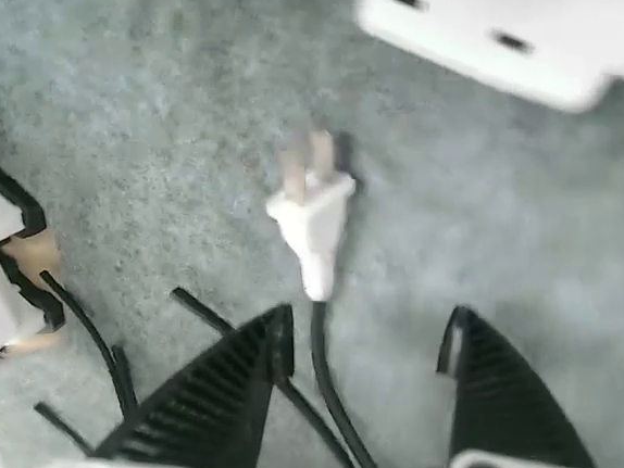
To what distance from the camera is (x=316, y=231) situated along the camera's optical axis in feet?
0.532

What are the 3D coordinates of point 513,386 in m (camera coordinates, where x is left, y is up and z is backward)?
(-0.039, -0.030, -0.097)

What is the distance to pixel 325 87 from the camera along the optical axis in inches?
5.65

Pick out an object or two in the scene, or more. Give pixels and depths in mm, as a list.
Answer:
- socket [497, 25]: 109 mm

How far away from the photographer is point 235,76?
15.2 cm

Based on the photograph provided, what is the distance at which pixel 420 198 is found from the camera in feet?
0.497

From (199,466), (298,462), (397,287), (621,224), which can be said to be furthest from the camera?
(298,462)

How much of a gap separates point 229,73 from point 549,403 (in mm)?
122

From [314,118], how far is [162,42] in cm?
5.5

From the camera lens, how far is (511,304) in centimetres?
15.9

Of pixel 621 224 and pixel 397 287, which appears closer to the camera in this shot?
pixel 621 224

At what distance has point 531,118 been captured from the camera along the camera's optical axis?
13.0cm

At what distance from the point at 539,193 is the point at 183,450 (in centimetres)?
11.3

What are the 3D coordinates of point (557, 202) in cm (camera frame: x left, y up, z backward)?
(-6.9, 0.9, -13.9)

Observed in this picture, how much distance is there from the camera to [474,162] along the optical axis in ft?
0.462

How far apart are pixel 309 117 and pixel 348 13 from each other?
3.2 cm

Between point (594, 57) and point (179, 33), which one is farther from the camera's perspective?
point (179, 33)

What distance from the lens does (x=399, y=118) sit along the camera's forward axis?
0.464 ft
